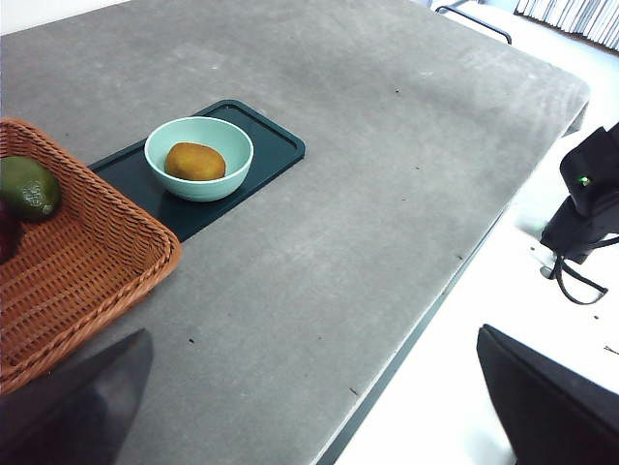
The separation between the fingertips and the mint-green bowl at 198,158 measures 42.7 centimetres.
The lateral offset of the green fruit from the gripper fingertips is 28.5 centimetres to the left.
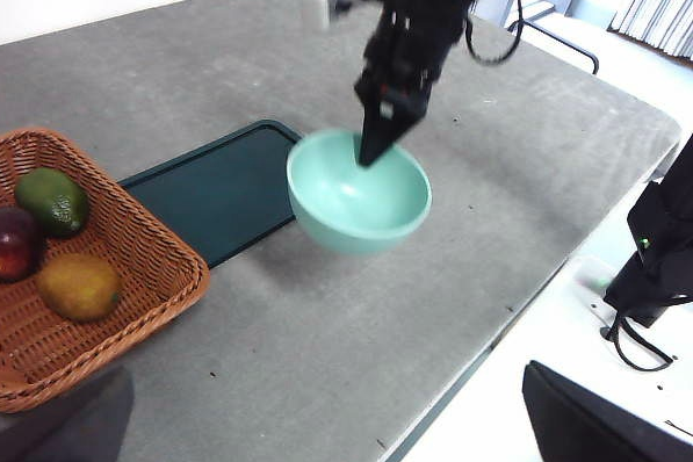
The separation between the fingertips and the wicker basket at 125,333 measures 33.4 centimetres.
The lateral offset of the orange-brown fruit at 79,287 from the gripper fingertips is 21.1 centimetres to the left.
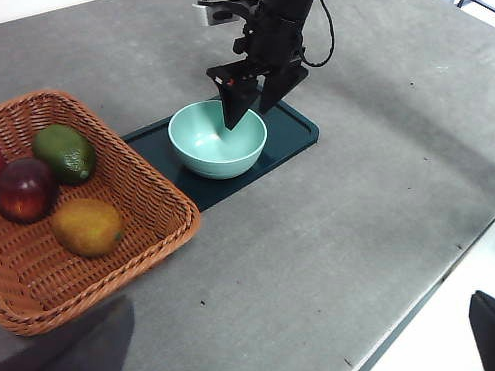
The separation between the fingertips and the orange-brown fruit measures 38.5 centimetres.
The lateral offset of the dark red-purple fruit from the gripper fingertips is 28.1 centimetres to the left.
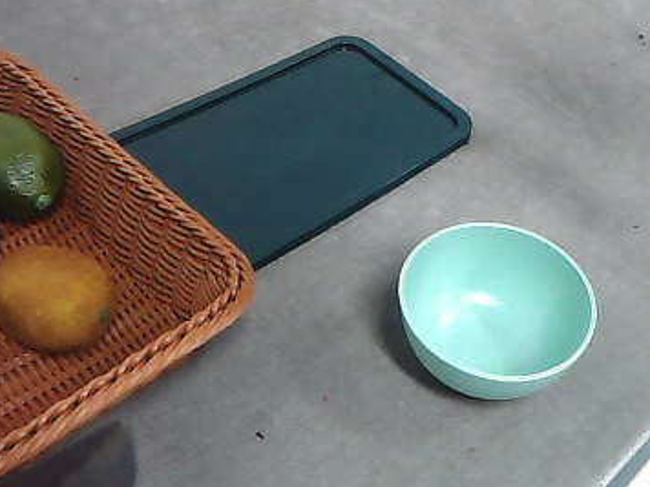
The separation between the fingertips and the wicker basket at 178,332 measures 34.1 centimetres.
The lateral offset of the yellow-brown fruit from the gripper fingertips is 21.2 centimetres to the left.
